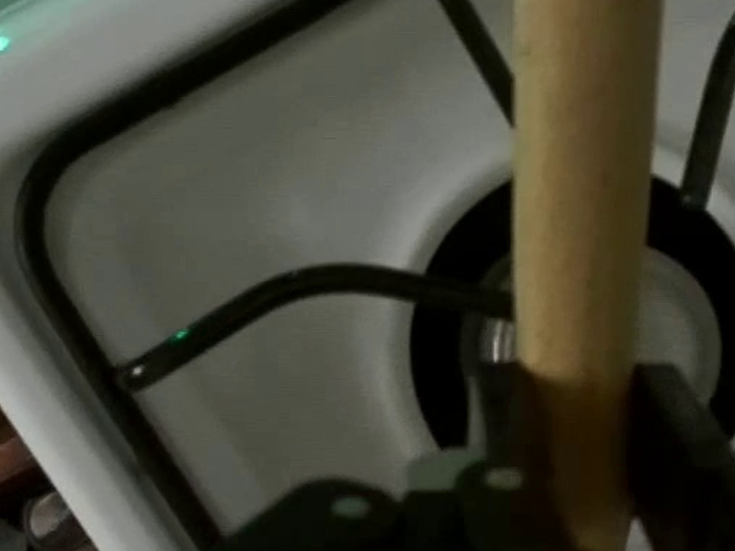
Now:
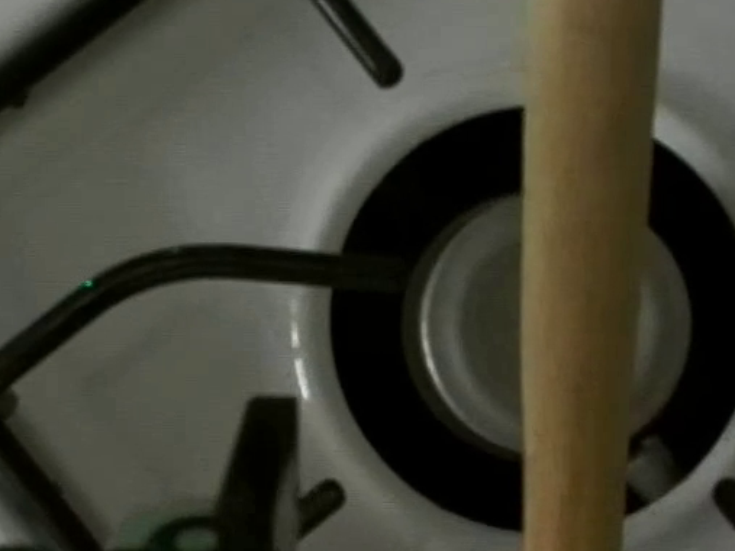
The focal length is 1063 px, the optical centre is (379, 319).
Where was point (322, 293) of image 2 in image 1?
[408, 308]
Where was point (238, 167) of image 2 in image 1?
[351, 188]
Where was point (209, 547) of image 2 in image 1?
on the gripper
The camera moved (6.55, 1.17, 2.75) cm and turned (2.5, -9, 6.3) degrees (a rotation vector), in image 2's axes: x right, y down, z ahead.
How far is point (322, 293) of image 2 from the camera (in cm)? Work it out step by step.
Same point in image 1: (408, 308)
Lens distortion: small
Without the rotation = (408, 308) rotated by (-2.5, 9, -6.3) degrees = (578, 342)
Parallax in x = 578 − 322 = 256 px
Pixels from centre = 578 − 379 = 199 px
Depth = (focal length × move right − pixels from centre × move ahead) / parallax = (1063 × 6.55 − 199 × 2.75) / 256 = (6962.65 − 547.25) / 256 = 6415.4 / 256 = 25.1 cm
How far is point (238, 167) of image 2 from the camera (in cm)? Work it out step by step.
Same point in image 1: (351, 188)
Lens distortion: small
Without the rotation = (351, 188) rotated by (-2.5, 9, -6.3) degrees = (506, 229)
Parallax in x = 506 − 238 = 268 px
Pixels from centre = 506 − 379 = 127 px
Depth = (focal length × move right − pixels from centre × move ahead) / parallax = (1063 × 6.55 − 127 × 2.75) / 268 = (6962.65 − 349.25) / 268 = 6613.4 / 268 = 24.7 cm
